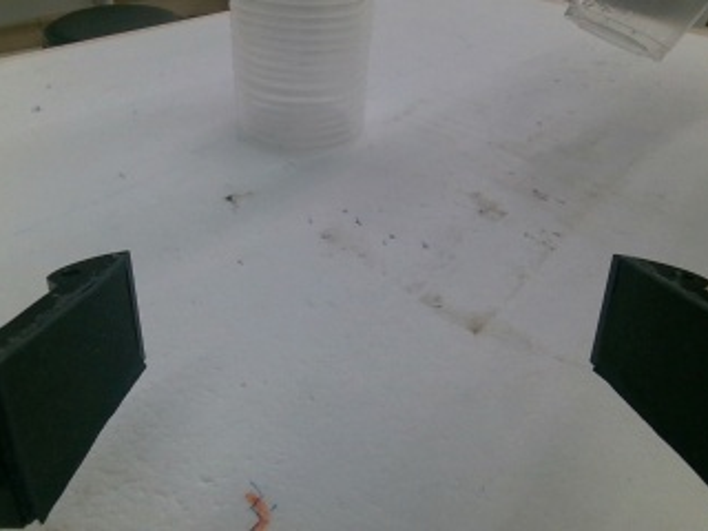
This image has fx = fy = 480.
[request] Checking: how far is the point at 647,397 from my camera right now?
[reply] Roughly 8.8 cm from the viewpoint.
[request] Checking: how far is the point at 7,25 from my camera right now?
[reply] Roughly 146.9 cm from the viewpoint.
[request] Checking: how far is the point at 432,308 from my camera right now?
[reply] Roughly 17.4 cm from the viewpoint.
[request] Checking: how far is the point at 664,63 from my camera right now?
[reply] Roughly 40.8 cm from the viewpoint.
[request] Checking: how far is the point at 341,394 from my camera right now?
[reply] Roughly 14.4 cm from the viewpoint.
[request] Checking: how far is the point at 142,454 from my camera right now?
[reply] Roughly 12.4 cm from the viewpoint.
